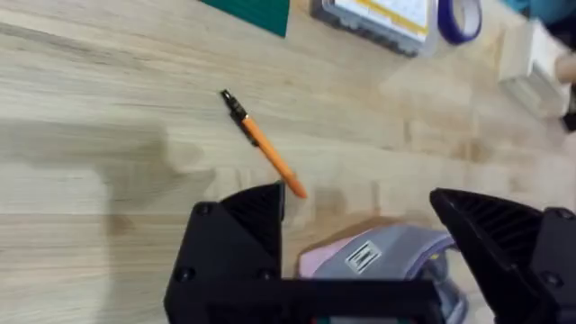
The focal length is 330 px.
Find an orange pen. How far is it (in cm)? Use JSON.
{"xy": [245, 121], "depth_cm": 32.9}
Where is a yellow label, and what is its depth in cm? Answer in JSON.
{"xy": [397, 18], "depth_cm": 41.2}
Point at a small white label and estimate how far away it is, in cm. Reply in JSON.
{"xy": [364, 256], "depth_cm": 35.8}
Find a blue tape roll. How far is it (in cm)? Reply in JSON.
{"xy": [459, 34], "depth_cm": 51.8}
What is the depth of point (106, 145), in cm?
26.8
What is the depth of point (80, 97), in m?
0.259
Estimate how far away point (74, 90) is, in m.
0.256
